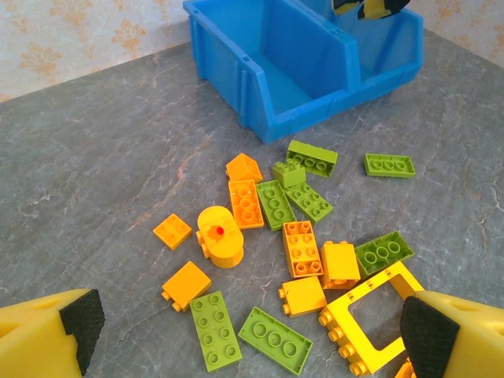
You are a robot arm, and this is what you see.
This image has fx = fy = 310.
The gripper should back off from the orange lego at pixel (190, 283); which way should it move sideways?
Right

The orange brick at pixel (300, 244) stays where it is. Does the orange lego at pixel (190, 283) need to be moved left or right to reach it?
Right

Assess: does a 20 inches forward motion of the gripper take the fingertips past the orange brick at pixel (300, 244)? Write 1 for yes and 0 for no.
1

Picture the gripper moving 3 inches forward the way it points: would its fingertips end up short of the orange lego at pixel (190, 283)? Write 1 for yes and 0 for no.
1

